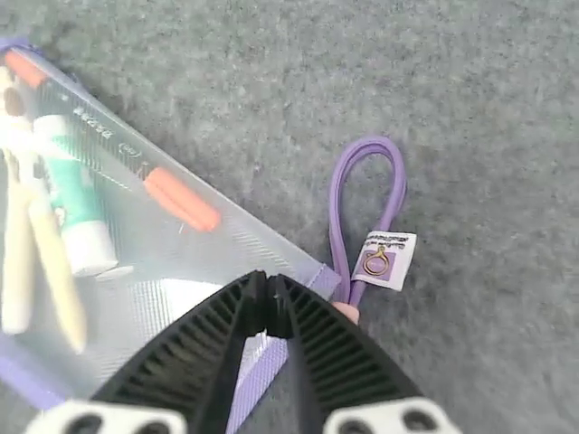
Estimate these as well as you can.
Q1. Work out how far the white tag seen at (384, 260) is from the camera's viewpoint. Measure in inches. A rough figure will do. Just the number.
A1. 7

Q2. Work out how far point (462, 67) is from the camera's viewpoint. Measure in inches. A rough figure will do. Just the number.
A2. 10

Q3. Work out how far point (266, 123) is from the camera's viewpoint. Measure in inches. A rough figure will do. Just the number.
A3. 9

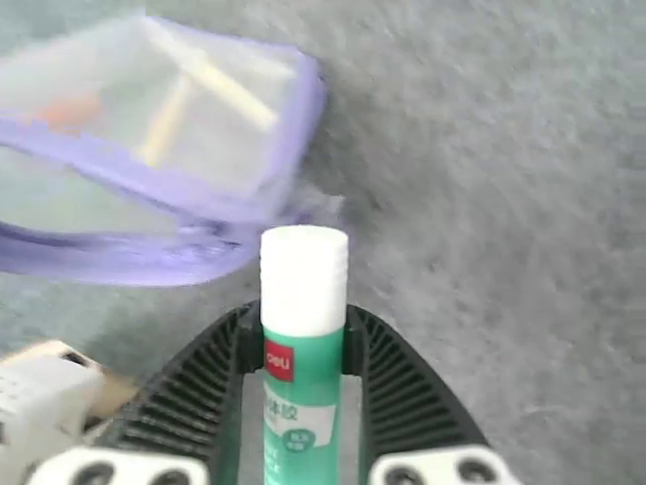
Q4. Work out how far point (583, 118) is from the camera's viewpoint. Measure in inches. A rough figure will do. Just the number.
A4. 11

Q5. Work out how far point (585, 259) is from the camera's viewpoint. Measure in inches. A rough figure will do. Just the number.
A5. 11

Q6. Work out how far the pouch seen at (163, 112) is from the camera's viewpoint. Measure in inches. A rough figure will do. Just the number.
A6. 12

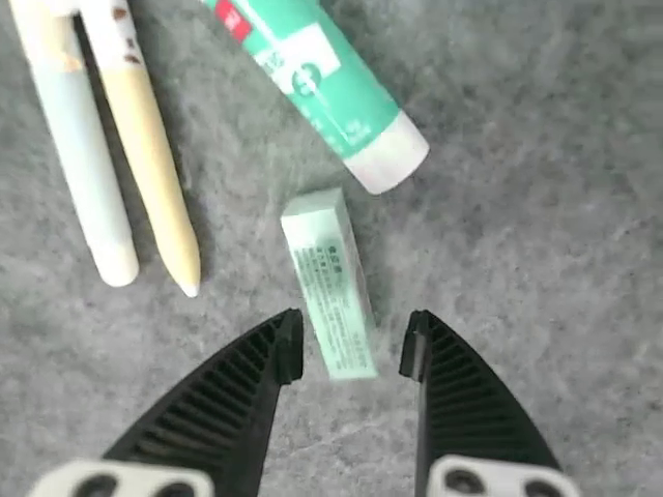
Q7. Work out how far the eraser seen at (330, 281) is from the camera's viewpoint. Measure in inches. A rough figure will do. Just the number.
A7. 5

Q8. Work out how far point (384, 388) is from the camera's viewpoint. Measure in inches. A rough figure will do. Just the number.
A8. 7

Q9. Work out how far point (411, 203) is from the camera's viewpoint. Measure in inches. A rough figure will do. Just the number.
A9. 6

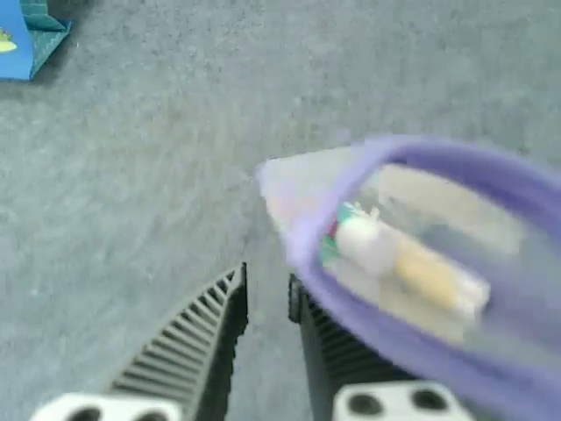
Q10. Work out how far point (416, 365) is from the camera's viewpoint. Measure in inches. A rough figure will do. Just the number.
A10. 3

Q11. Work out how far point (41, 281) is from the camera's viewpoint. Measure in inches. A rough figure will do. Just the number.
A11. 12

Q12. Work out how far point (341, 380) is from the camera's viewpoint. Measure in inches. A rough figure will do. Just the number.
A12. 3

